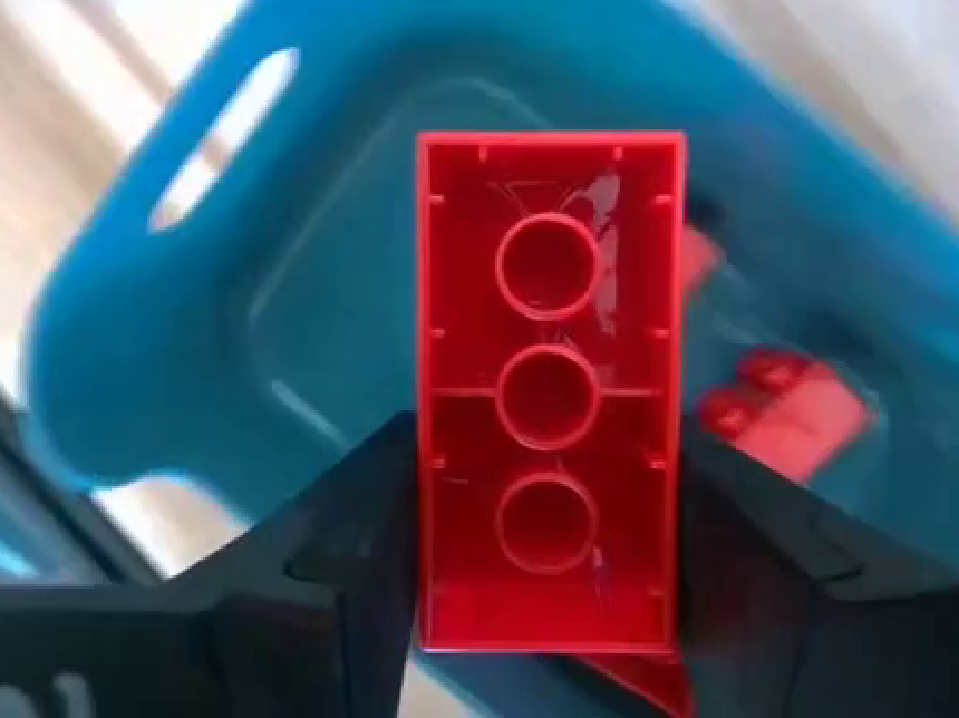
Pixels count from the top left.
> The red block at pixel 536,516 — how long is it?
Approximately 2.4 inches
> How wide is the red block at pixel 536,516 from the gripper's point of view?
Approximately 1.2 inches
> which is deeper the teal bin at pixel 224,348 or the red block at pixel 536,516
The teal bin
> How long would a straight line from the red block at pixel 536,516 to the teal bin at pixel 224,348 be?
Approximately 5.4 inches
